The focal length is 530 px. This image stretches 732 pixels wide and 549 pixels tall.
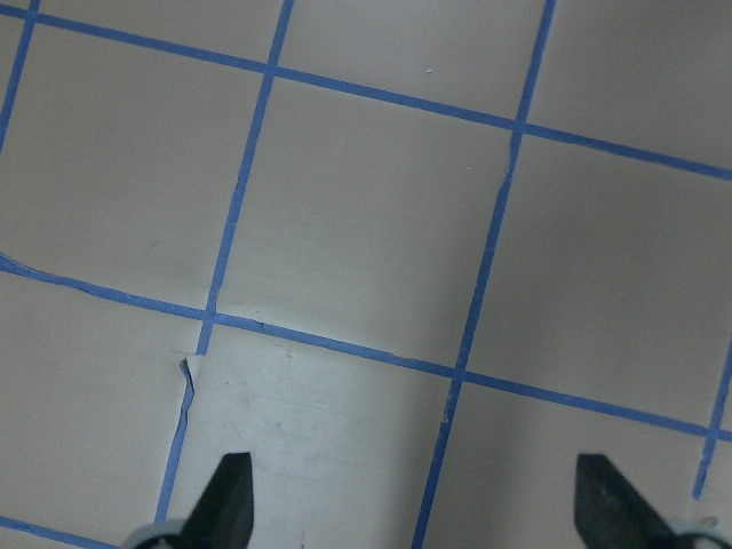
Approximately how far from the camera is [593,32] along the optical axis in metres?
0.49

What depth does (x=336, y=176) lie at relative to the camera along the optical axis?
19.64 inches

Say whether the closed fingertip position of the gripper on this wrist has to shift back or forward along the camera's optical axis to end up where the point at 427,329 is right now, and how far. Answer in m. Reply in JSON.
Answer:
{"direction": "forward", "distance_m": 0.335}

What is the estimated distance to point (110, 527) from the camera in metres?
0.50

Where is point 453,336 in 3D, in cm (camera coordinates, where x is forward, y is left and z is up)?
(49.5, -7.9, -5.6)

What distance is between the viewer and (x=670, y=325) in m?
0.49

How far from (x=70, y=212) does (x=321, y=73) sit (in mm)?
274

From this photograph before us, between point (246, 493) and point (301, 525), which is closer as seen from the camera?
point (246, 493)

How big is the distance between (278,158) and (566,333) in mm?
315

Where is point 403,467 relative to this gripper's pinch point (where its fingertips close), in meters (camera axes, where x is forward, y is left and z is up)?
(0.336, -0.019, -0.121)

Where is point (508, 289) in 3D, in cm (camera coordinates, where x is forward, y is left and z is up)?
(49.4, -13.0, -1.2)

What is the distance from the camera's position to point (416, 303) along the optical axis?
496 millimetres

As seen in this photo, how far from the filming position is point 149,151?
50.4 centimetres

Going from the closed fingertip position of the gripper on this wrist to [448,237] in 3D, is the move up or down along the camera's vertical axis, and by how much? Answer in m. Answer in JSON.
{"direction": "up", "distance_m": 0.094}

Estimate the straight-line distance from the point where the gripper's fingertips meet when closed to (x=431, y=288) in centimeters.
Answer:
34.2

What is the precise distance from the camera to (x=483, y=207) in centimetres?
49.5

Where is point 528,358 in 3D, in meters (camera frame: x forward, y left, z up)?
(0.493, -0.149, -0.076)

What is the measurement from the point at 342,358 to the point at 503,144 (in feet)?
0.82

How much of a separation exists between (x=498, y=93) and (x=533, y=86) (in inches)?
1.32

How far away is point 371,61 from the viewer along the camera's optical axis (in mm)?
499

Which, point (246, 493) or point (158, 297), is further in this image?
point (158, 297)

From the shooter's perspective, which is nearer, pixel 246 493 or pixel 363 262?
pixel 246 493

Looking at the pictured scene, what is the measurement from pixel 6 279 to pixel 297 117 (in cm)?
32.0

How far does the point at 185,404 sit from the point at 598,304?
0.40 m

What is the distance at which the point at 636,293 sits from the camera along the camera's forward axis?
0.49m
